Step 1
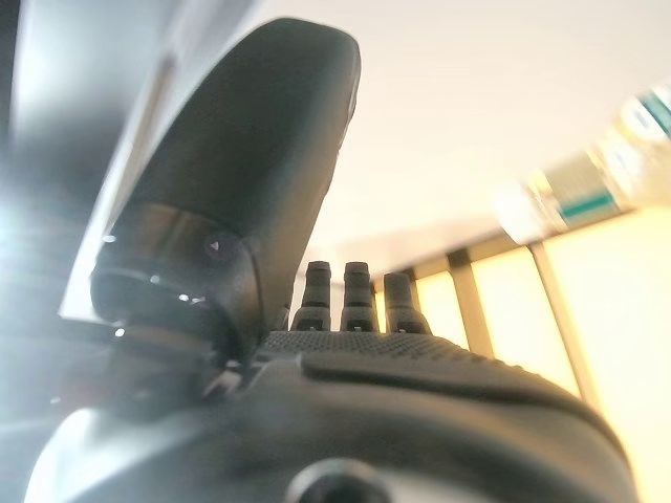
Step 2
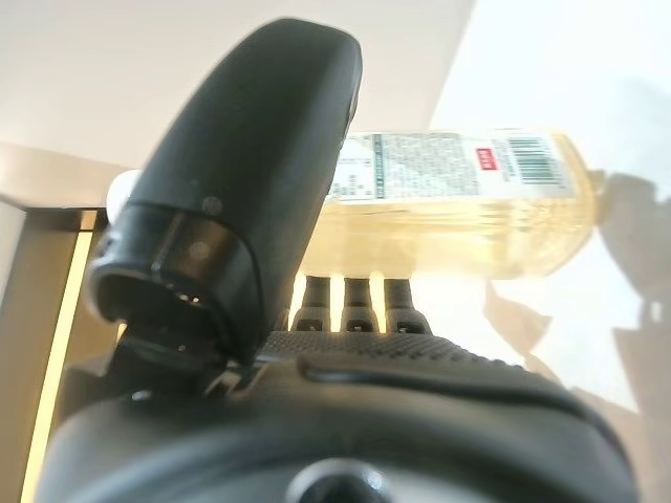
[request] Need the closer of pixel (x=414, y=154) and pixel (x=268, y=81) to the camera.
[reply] pixel (x=268, y=81)
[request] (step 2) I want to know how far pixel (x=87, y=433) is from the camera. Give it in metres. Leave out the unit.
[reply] 0.051
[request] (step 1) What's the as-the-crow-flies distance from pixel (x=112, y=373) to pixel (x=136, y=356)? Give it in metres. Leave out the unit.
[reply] 0.005
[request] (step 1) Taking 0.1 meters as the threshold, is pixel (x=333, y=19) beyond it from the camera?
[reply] yes
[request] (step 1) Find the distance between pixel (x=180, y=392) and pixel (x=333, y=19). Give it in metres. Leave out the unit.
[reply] 0.326
